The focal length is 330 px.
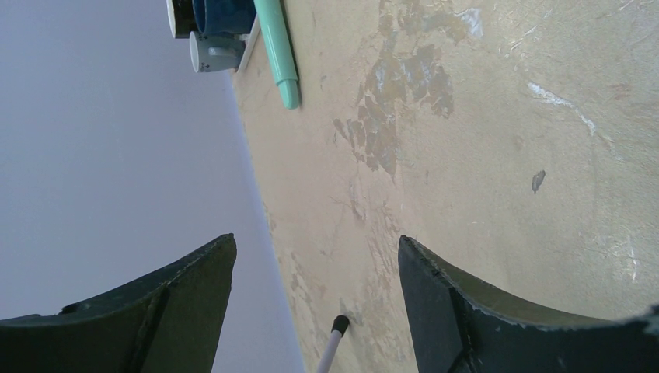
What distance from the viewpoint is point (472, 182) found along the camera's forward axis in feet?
0.786

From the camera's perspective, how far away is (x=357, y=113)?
0.348 meters

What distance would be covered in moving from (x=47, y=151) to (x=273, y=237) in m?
0.432

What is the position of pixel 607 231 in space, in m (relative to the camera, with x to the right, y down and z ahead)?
(0.142, 0.022, 0.172)

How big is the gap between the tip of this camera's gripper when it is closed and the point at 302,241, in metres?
0.397

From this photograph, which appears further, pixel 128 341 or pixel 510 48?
pixel 510 48

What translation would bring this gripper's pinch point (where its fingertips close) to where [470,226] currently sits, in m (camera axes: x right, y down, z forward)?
(0.109, 0.003, 0.100)

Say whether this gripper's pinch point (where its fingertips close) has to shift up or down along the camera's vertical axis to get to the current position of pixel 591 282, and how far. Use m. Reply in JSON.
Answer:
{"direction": "down", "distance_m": 0.027}

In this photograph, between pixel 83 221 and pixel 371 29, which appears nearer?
pixel 371 29

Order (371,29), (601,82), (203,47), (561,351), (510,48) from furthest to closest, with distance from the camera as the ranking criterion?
(203,47)
(371,29)
(510,48)
(601,82)
(561,351)

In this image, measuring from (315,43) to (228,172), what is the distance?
0.412m

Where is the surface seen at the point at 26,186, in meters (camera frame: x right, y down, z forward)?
(-0.527, -0.006, 0.563)

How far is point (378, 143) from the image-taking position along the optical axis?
0.326 m

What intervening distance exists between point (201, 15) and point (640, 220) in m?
0.592

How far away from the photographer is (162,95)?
2.334ft

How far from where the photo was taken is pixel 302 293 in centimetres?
58.0

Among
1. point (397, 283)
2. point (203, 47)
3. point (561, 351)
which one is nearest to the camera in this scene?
point (561, 351)

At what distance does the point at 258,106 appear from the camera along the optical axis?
618 millimetres

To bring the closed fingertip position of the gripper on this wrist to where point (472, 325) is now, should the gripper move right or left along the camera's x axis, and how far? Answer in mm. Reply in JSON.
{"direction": "right", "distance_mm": 38}

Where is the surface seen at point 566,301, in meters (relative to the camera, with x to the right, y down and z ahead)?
(0.138, 0.066, 0.196)

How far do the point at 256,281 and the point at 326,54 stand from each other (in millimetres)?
485

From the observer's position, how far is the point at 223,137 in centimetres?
74.5

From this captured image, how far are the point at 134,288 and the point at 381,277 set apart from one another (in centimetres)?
30.0

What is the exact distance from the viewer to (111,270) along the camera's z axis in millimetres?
583

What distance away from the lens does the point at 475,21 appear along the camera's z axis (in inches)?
8.52

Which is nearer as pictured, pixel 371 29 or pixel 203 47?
pixel 371 29

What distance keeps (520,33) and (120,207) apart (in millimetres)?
673
